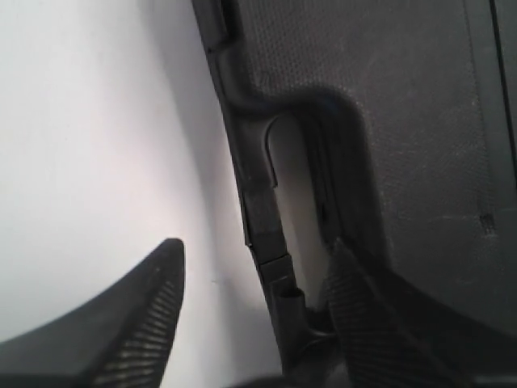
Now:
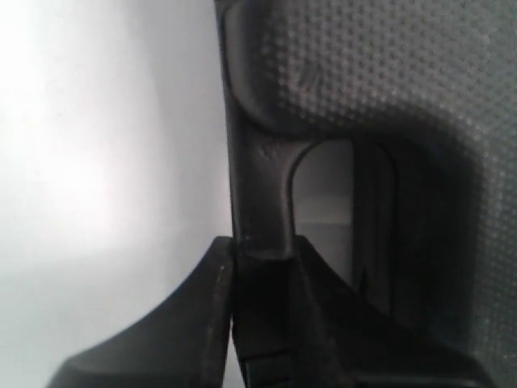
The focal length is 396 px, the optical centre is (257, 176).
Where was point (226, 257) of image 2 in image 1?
on the gripper
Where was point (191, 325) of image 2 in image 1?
on the gripper
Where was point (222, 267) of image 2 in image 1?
on the gripper
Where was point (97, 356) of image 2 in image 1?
on the gripper
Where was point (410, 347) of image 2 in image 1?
on the gripper
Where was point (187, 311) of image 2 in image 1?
on the gripper
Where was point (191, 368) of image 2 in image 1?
on the gripper
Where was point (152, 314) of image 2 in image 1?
on the gripper
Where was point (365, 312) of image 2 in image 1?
on the gripper
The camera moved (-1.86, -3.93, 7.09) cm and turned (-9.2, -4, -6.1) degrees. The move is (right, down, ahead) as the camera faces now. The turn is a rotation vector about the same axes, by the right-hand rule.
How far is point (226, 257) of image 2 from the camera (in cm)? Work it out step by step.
Match in image 1: it moves with the camera, so can't triangulate
Depth ≈ 10.1 cm
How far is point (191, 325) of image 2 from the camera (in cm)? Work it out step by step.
Match in image 1: it moves with the camera, so can't triangulate
Depth ≈ 7.0 cm
